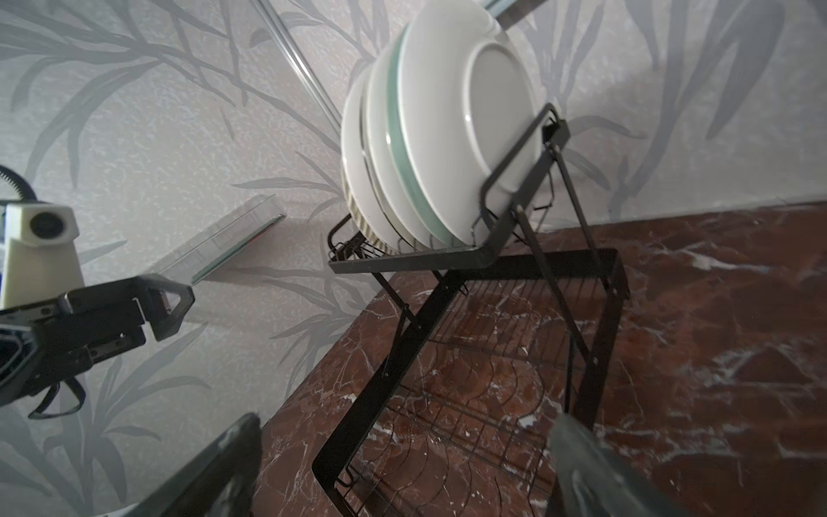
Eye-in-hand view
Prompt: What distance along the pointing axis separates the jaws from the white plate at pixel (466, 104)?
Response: approximately 17.0 cm

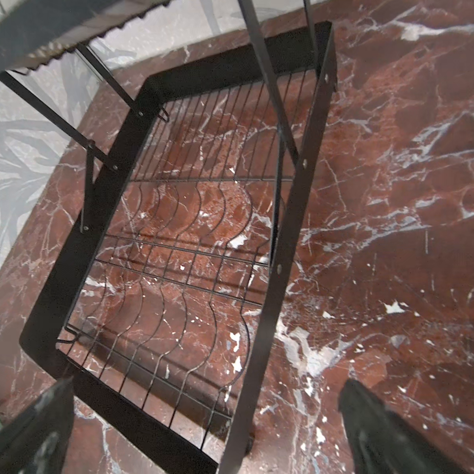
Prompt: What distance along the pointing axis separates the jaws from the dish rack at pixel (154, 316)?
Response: approximately 19.3 cm

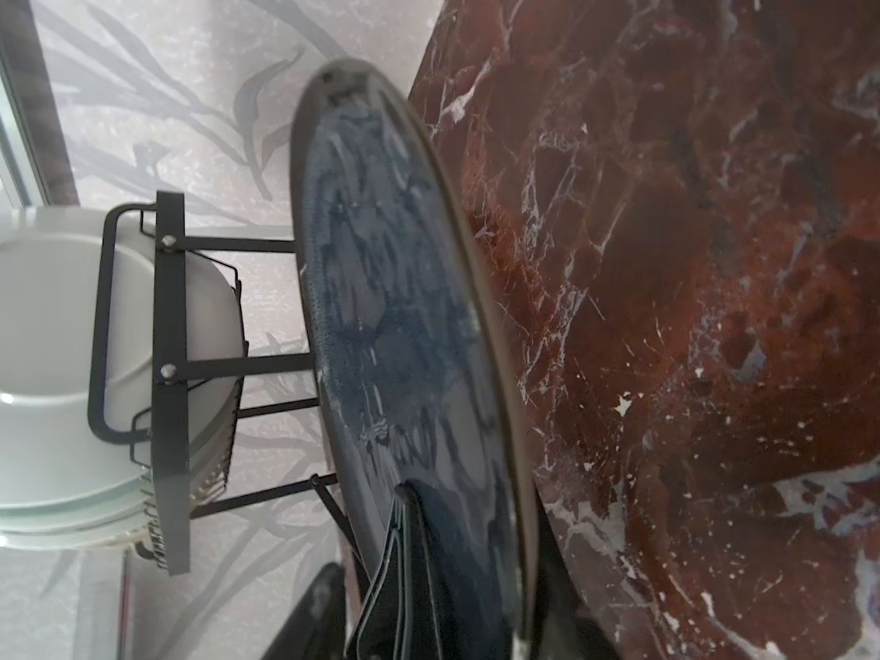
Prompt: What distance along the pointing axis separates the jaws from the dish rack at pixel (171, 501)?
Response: approximately 13.1 cm

